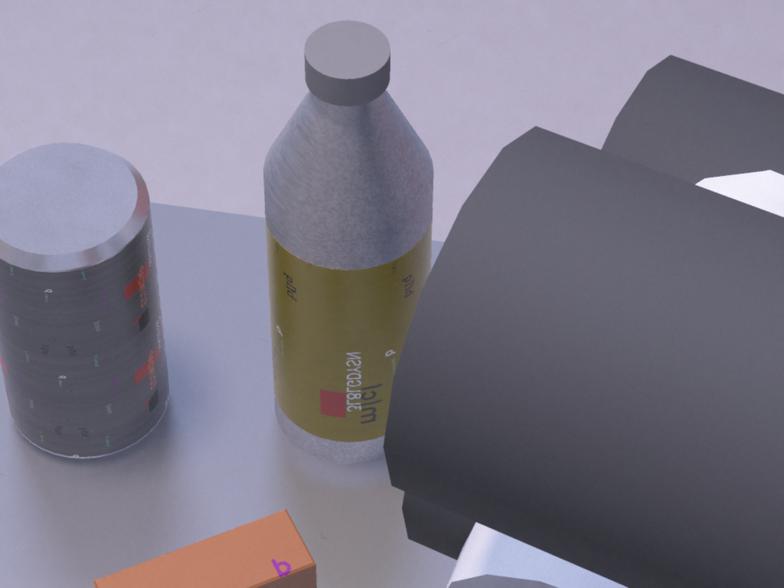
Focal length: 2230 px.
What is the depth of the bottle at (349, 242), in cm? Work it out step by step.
Real size ≈ 6.1 cm
Edges: (266, 242), (431, 242)
Apparent size = 431 - 266 = 165 px
Distance = focal length · real size / apparent size = 2230 · 6.1 / 165 = 82.4 cm
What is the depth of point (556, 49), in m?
2.332
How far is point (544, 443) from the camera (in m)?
0.556
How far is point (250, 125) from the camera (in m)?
2.254
